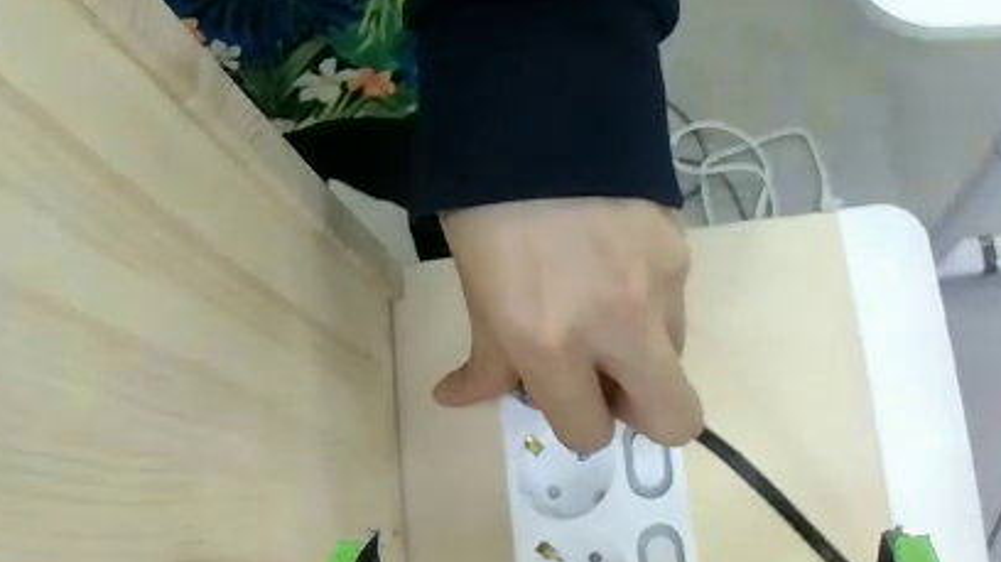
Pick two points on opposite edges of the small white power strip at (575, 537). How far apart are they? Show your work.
Actual size ≈ 6.8 cm
Opposite edges: (513, 544), (691, 526)
Size in the image = √((691 − 513)² + (544 − 526)²) = 179 px
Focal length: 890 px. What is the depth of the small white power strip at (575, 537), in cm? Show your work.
Distance = focal length × actual size ÷ size in the image = 890 × 6.8 ÷ 179 = 33.8 cm
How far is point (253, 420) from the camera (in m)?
0.241
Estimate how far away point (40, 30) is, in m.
0.149
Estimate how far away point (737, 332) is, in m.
0.388
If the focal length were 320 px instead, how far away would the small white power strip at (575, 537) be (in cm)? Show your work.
Distance = focal length × actual size ÷ size in the image = 320 × 6.8 ÷ 179 = 12.2 cm
